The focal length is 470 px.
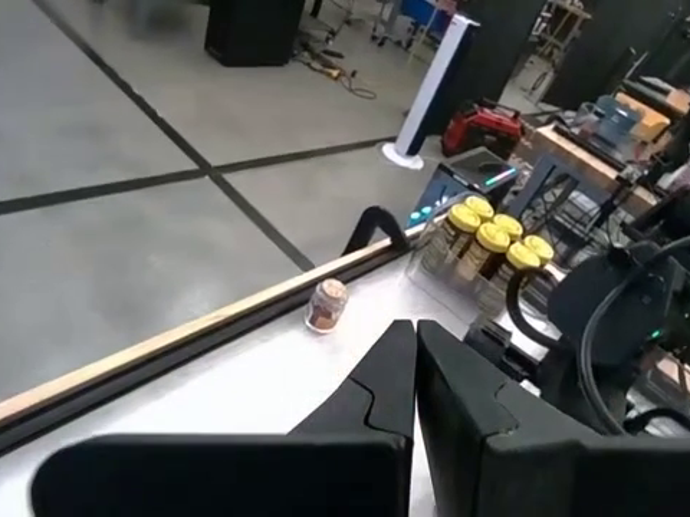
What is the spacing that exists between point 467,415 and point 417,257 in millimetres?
674

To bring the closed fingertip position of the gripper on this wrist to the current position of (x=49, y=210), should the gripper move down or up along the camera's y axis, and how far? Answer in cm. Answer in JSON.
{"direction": "up", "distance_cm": 19.5}

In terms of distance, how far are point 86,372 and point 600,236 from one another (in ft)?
9.141

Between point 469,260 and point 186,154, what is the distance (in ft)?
6.495

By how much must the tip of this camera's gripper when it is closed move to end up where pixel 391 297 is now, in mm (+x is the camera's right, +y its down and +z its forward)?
(49, 36, 547)

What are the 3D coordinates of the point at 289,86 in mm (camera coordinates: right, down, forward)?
(-402, -1263, 3459)

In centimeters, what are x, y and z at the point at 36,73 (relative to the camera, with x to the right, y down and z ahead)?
(-153.9, -92.5, 242.0)

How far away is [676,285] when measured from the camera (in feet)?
0.857

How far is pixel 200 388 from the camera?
460 mm

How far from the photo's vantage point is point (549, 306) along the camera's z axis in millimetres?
293

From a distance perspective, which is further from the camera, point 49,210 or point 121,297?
point 49,210

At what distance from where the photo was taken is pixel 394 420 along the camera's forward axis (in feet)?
0.199

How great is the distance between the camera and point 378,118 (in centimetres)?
360.8

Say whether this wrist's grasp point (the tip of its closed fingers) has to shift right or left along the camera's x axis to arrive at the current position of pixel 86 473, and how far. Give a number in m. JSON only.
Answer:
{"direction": "left", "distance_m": 0.036}

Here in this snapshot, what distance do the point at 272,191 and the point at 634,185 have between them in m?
1.583

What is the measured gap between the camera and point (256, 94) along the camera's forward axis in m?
3.169

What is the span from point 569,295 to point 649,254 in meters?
0.051

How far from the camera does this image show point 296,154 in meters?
2.718

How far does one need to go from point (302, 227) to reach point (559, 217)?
4.781ft

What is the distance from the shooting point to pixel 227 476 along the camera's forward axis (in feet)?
0.112

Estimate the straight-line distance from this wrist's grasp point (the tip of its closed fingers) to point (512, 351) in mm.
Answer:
297

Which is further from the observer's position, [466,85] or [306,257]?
[466,85]

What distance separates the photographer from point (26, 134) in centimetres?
203.6

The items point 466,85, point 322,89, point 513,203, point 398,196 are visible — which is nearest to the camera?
point 513,203

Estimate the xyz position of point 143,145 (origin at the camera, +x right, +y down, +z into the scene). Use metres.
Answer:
(-0.954, -0.535, 2.269)

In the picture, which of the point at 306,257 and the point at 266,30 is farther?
the point at 266,30

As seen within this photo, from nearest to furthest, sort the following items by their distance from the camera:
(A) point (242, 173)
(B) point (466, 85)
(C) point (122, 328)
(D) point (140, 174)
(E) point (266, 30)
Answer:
(C) point (122, 328)
(D) point (140, 174)
(A) point (242, 173)
(B) point (466, 85)
(E) point (266, 30)
